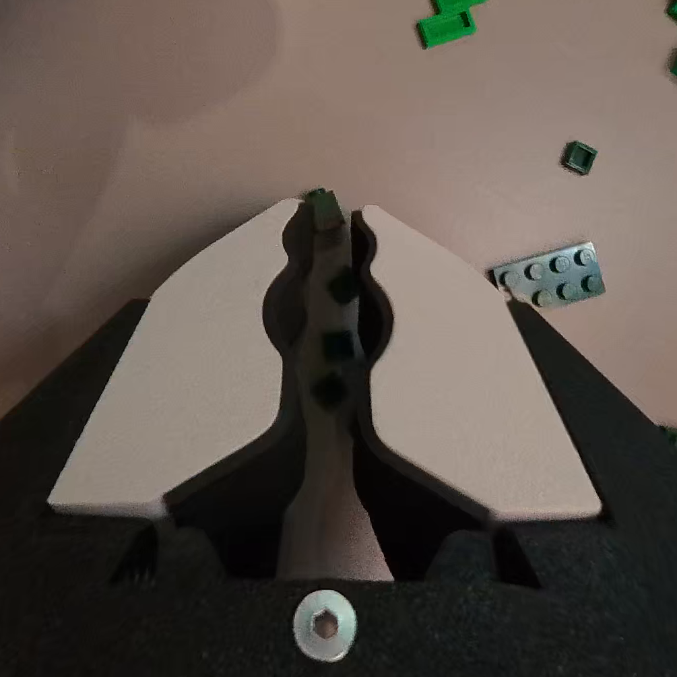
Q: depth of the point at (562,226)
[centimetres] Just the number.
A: 16.0
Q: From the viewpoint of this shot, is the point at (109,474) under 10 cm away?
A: yes
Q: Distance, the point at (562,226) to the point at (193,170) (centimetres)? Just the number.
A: 10.9
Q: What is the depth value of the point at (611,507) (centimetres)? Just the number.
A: 6.8
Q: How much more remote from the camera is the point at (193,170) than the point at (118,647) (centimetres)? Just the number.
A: 9.0
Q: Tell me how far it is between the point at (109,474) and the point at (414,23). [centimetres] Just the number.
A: 14.2
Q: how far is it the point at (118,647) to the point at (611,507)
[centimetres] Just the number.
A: 5.4
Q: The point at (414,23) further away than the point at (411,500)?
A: yes
